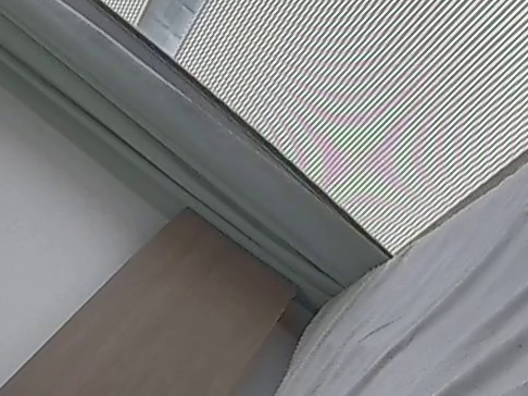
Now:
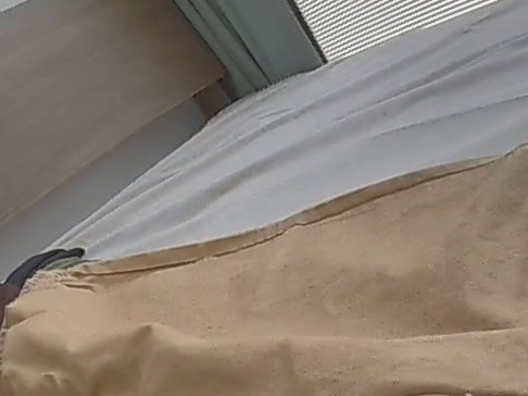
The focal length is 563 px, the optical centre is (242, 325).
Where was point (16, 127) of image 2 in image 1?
out of view
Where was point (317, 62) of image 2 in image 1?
[381, 257]
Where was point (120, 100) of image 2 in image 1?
[217, 349]
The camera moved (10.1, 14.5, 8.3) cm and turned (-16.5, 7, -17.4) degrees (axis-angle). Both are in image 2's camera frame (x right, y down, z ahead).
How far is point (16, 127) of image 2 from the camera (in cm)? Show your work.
Same point in image 1: out of view, so can't triangulate
Estimated depth ≈ 107.8 cm
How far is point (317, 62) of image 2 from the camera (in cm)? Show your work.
Same point in image 1: (381, 257)
Lens distortion: too large to triangulate
Estimated depth ≈ 127.8 cm
